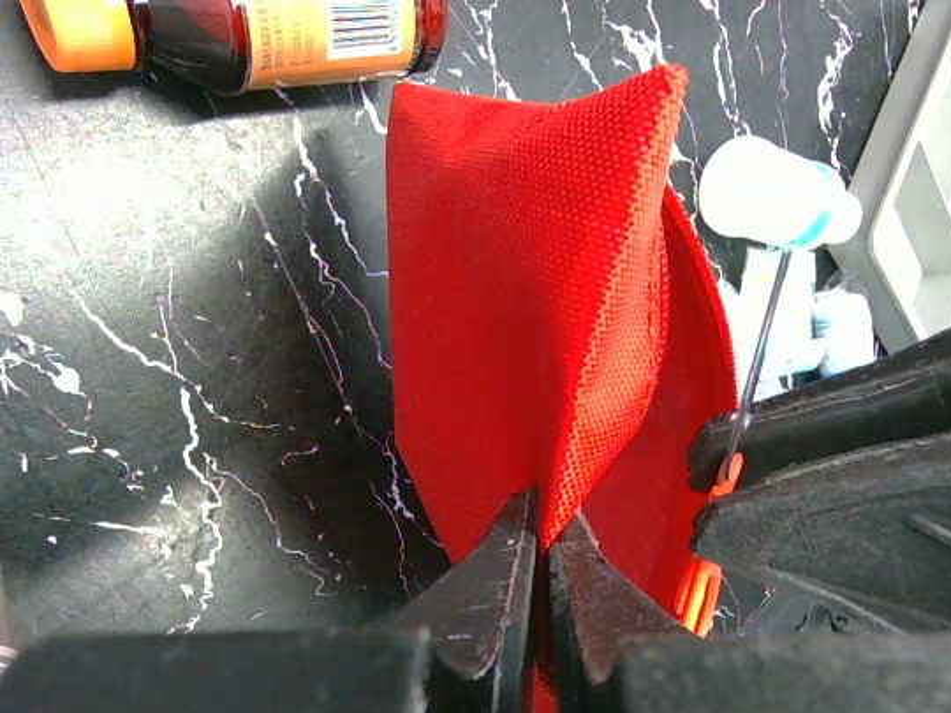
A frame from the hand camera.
### Let me know the depth of the white bottle at [777, 198]. Report lengths in cm.
31.7 cm.

### Compared to 7 cm, is the white bottle at [777, 198] wider? Answer yes or no.
No.

### So how far away from us is the red cloth at [560, 344] in this picture (cm)?
10.4 cm.

